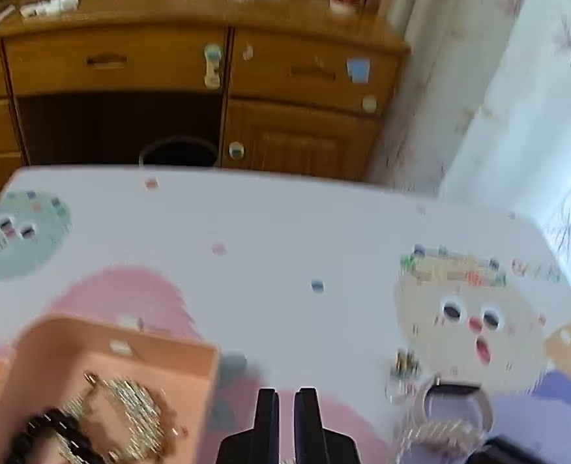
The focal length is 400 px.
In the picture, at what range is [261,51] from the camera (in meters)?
0.731

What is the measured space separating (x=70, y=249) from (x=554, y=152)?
0.582 m

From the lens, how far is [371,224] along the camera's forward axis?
40.6cm

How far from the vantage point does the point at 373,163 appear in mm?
932

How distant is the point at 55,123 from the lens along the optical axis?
94.1 centimetres

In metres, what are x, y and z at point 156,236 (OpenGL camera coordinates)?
(-0.116, -0.002, -0.349)

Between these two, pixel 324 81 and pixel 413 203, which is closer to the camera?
pixel 413 203

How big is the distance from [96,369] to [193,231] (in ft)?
0.509

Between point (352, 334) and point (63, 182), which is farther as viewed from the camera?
point (63, 182)

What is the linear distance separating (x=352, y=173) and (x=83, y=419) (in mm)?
826

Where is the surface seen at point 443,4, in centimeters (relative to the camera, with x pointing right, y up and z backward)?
(28.8, 43.6, -62.0)

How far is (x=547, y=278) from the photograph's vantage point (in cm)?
40.7

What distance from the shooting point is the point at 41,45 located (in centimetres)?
66.0

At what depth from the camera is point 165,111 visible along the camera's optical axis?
3.682 ft

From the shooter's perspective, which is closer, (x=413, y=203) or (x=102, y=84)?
(x=413, y=203)

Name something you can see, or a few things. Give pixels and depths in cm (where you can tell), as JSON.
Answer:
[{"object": "pink box", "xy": [176, 354], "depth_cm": 23.9}, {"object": "black bead bracelet", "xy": [45, 461]}, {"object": "wooden desk", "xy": [176, 73], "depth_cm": 75.2}]

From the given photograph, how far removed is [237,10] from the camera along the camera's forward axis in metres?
0.715

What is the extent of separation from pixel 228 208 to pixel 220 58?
0.480 meters
